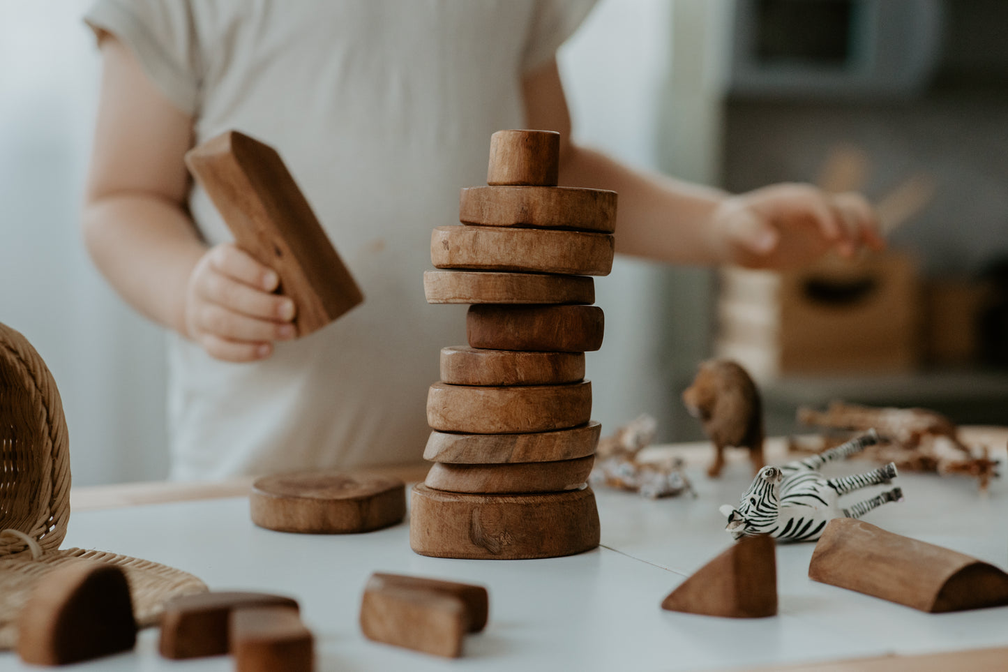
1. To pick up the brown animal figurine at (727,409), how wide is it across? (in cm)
3.6 centimetres
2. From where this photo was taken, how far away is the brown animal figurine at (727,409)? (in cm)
85.5 centimetres
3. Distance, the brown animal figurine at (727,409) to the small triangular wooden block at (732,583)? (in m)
0.267 metres
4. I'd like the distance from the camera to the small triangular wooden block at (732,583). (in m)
0.596 metres
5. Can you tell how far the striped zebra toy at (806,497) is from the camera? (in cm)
71.1 centimetres
